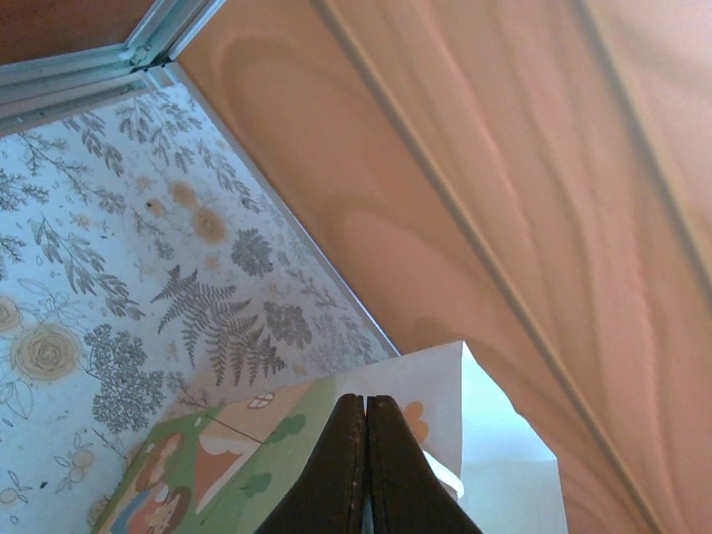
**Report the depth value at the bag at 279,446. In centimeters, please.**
21.1 cm

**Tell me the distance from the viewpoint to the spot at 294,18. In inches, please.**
18.6 in

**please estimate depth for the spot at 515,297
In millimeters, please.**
574 mm

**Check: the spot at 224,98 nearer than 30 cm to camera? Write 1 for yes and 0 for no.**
0

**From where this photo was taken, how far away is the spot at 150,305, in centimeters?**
37.4 cm

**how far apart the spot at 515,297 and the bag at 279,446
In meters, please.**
0.442 m

